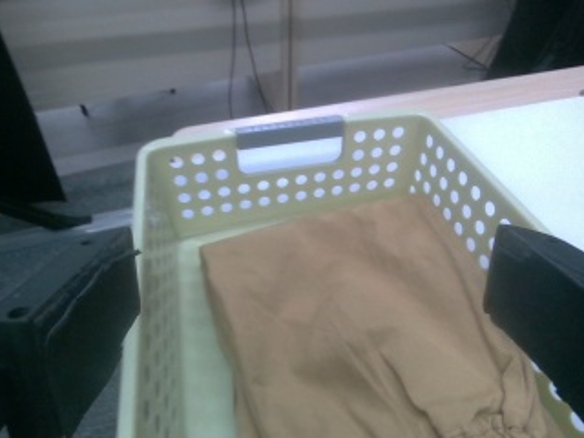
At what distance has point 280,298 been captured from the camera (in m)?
0.249

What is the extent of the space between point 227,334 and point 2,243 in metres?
1.230

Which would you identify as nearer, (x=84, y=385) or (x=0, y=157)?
(x=84, y=385)

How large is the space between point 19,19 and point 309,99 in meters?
1.045

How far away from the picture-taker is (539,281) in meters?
0.081

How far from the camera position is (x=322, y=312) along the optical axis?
0.238m

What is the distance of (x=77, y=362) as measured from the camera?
0.067 m

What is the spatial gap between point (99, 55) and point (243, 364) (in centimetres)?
129.5

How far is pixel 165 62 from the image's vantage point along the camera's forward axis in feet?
4.253

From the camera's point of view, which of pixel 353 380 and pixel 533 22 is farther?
pixel 533 22

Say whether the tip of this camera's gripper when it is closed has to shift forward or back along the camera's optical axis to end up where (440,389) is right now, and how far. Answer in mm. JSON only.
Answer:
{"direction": "forward", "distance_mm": 77}

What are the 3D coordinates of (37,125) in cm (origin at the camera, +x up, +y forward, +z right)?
(24.2, 97.9, -65.4)

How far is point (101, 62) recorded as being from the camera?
122.3 centimetres

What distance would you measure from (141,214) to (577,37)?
1.632 m

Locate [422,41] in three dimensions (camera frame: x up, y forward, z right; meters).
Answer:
(0.735, 1.654, 0.536)

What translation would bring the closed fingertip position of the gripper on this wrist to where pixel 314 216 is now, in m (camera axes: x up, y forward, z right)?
(0.010, 0.186, 0.013)

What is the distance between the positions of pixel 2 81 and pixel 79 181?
49.9cm

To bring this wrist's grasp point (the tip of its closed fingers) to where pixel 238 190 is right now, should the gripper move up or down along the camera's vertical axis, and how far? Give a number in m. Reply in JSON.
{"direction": "up", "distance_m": 0.029}

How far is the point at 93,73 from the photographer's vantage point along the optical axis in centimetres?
123.9

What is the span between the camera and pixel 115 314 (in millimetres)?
80

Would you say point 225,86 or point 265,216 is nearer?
point 265,216

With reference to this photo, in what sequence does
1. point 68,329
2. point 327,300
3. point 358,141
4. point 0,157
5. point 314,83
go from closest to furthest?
1. point 68,329
2. point 327,300
3. point 358,141
4. point 0,157
5. point 314,83

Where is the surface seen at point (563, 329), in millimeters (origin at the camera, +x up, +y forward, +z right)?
(-21, 76, 51)

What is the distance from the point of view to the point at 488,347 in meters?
0.220

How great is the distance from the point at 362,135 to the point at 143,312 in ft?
0.655

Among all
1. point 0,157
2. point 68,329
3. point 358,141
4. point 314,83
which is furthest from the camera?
point 314,83

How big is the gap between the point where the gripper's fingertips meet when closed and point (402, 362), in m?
0.122
